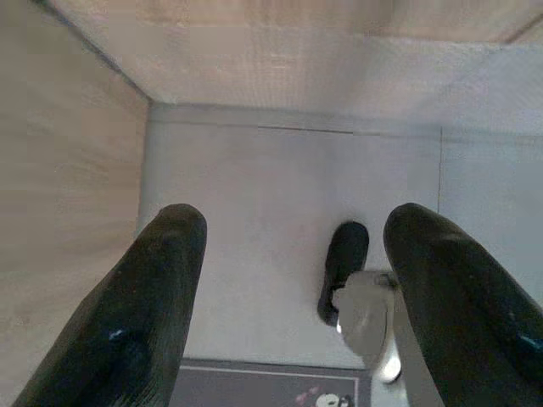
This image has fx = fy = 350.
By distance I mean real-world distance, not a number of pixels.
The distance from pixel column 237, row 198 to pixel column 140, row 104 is 23.3 centimetres.
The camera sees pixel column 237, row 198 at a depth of 63.7 centimetres.
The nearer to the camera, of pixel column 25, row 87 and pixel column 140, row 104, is pixel column 25, row 87.
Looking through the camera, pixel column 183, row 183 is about 63.8 centimetres away.
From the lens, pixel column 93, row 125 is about 44.0 centimetres away.
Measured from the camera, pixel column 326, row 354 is 63.0 centimetres away.
